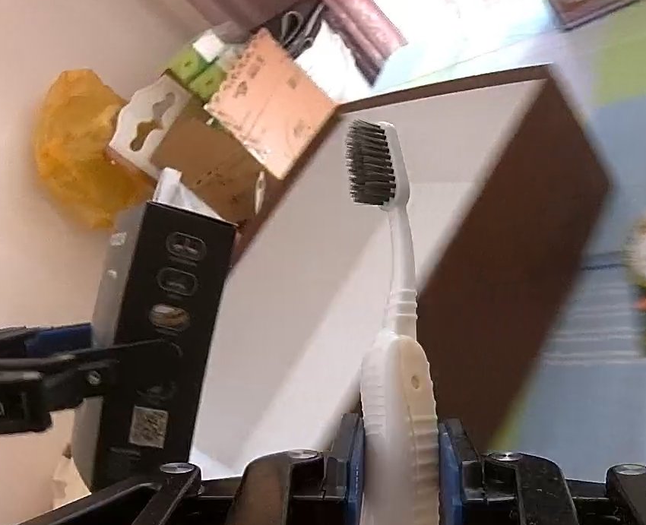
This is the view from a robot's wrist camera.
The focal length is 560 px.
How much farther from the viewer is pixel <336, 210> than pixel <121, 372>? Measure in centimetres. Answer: 35.2
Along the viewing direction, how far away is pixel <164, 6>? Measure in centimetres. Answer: 204.6
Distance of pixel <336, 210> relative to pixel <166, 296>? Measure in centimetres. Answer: 34.6
